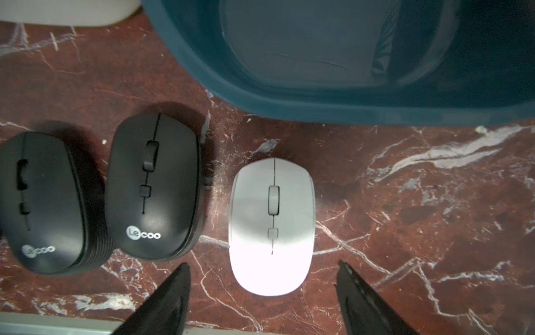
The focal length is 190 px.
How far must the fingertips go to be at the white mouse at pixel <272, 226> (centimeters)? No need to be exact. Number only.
3
